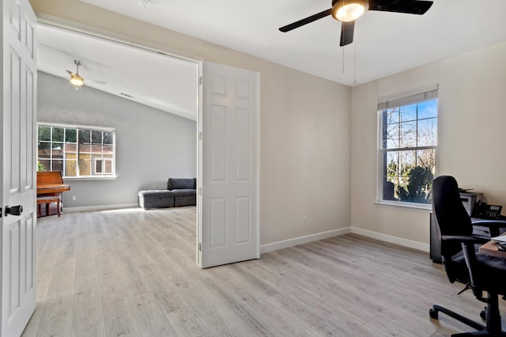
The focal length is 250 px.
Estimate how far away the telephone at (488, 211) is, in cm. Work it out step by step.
Edge pixels: (472, 209), (501, 212)
Physical span across the line of sight ≈ 33.1 cm
Apparent span = √((501 - 472)² + (212 - 209)²) = 29 px
Depth = focal length · physical span / apparent span = 250 · 33.1 / 29 = 285.3 cm
